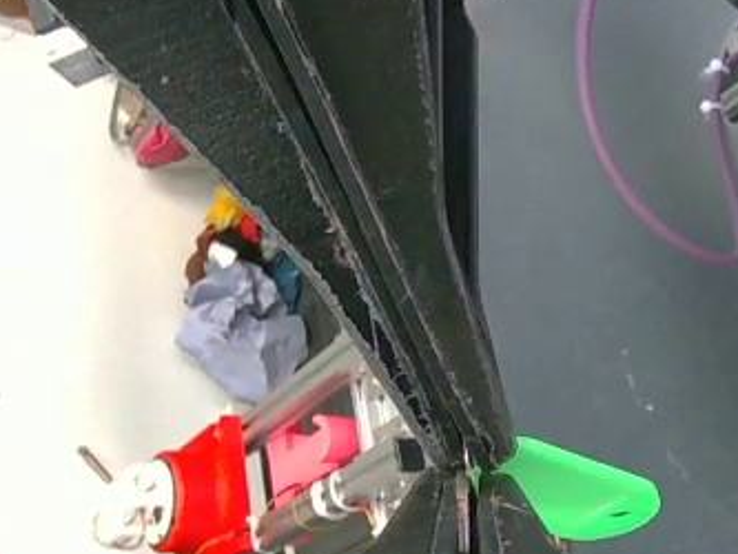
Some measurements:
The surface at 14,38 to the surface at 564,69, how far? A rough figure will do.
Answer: Around 2.5 meters.
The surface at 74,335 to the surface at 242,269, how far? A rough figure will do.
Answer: Around 0.5 meters.
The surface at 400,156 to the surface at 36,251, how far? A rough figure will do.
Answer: Around 2.5 meters.
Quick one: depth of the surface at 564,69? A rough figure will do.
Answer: Around 0.7 meters.
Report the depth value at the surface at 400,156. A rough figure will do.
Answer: Around 0.1 meters.
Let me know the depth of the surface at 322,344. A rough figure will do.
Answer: Around 2.5 meters.
